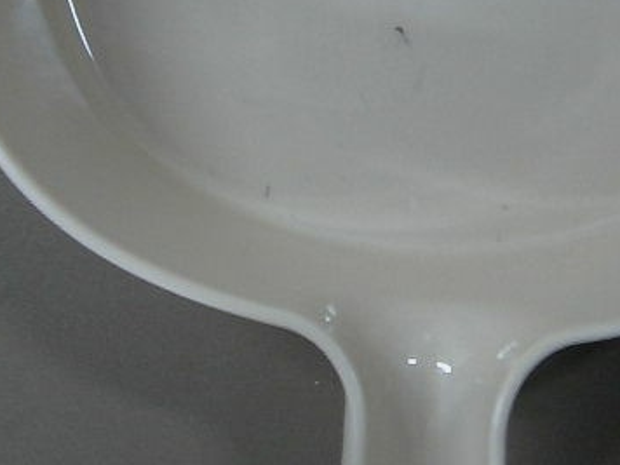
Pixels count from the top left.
the surface at <404, 349> distance from viewpoint (cm) = 20
distance from camera to the surface at <37, 427> (cm) = 22
the surface at <563, 359> depth from viewpoint (cm) = 21
range the surface at <373, 91> to the surface at <404, 349> (cm) = 7
